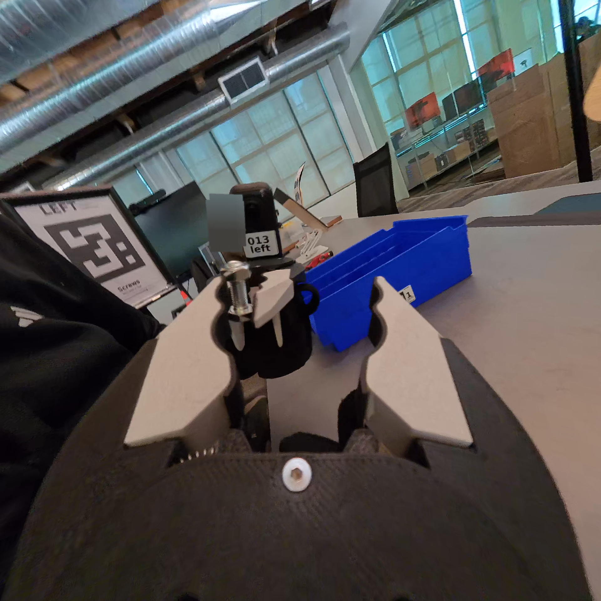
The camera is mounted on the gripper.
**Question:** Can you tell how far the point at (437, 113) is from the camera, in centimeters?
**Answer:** 446.6 cm

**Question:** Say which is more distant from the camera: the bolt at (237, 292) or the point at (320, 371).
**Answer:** The point at (320, 371)

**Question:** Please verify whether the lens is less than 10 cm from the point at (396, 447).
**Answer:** Yes

